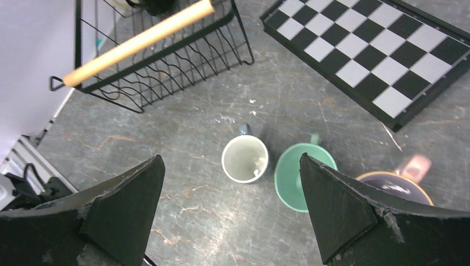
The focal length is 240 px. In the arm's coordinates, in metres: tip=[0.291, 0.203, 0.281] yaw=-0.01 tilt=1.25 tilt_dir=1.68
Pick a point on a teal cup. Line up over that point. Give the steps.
Teal cup: pixel (287, 182)
Going straight down, the gripper lands at: (283, 194)
Gap right in the picture ≈ 0.004 m
Gap up in the picture ≈ 0.019 m
Picture right, in the arm's axes = (cos(yaw), sin(yaw)) = (cos(-0.01), sin(-0.01)) = (1.000, -0.010)
Picture up, in the arm's axes = (-sin(yaw), cos(yaw)) = (0.010, 1.000)
Move = gap right · picture right + gap up · picture up = 0.004 · (1.000, -0.010) + 0.019 · (0.010, 1.000) = (0.004, 0.019) m
Goal = tip + move = (0.291, 0.203) + (0.004, 0.019) = (0.295, 0.222) m
Length of the move = √(0.004² + 0.019²) = 0.019 m
Lined up already (within 0.02 m)? 0.019 < 0.02, so yes
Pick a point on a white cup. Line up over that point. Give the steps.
White cup: pixel (245, 155)
Going straight down, the gripper lands at: (283, 194)
Gap right in the picture ≈ -0.059 m
Gap up in the picture ≈ 0.063 m
Picture right, in the arm's axes = (cos(yaw), sin(yaw)) = (cos(-0.01), sin(-0.01)) = (1.000, -0.010)
Picture up, in the arm's axes = (-sin(yaw), cos(yaw)) = (0.010, 1.000)
Move = gap right · picture right + gap up · picture up = -0.059 · (1.000, -0.010) + 0.063 · (0.010, 1.000) = (-0.058, 0.064) m
Goal = tip + move = (0.291, 0.203) + (-0.058, 0.064) = (0.233, 0.267) m
Length of the move = √((-0.058)² + 0.064²) = 0.086 m
Lined up already (within 0.02 m)? 0.086 ≥ 0.02, so no
